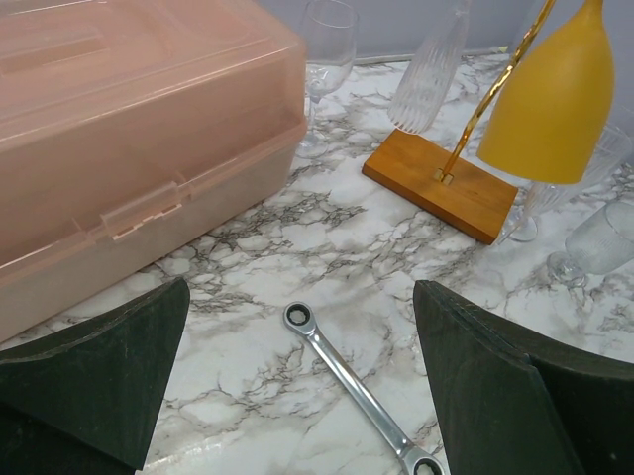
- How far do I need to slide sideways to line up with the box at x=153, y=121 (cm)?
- 12.7 cm to the left
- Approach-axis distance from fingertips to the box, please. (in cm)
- about 19.0 cm
